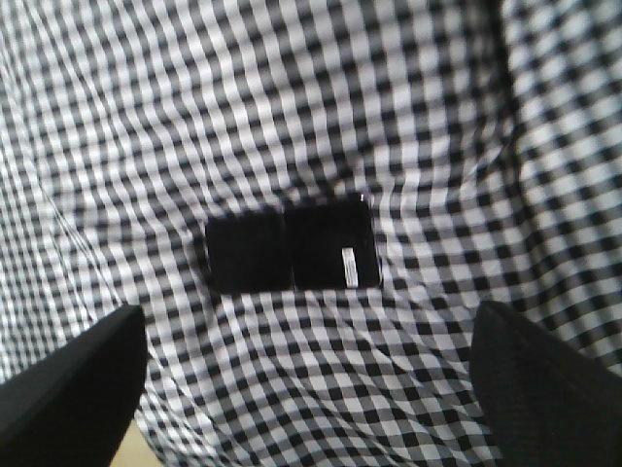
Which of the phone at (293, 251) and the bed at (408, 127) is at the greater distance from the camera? phone
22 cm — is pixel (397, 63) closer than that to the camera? no
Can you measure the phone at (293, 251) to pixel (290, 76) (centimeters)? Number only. 14.8
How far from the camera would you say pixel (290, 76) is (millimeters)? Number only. 351
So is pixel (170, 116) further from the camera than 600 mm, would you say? no
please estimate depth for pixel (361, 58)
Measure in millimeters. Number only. 329
